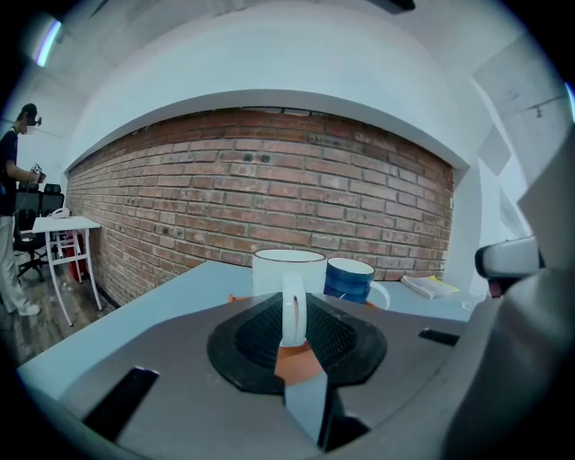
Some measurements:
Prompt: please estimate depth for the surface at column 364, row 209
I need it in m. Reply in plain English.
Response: Close to 0.500 m.

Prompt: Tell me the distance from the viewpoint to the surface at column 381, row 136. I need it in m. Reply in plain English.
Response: I'd say 0.476 m.

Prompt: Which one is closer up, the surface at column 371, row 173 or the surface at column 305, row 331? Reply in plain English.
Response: The surface at column 305, row 331, by the look of it.

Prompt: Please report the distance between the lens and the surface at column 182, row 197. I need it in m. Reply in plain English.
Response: It's roughly 0.507 m from the lens.

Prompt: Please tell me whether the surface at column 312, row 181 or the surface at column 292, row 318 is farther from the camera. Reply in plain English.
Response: The surface at column 312, row 181 lies farther out.

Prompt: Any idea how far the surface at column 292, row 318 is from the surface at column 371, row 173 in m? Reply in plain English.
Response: approx 0.604 m

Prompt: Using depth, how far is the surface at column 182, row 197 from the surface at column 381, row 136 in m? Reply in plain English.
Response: About 0.938 m, straight-line.

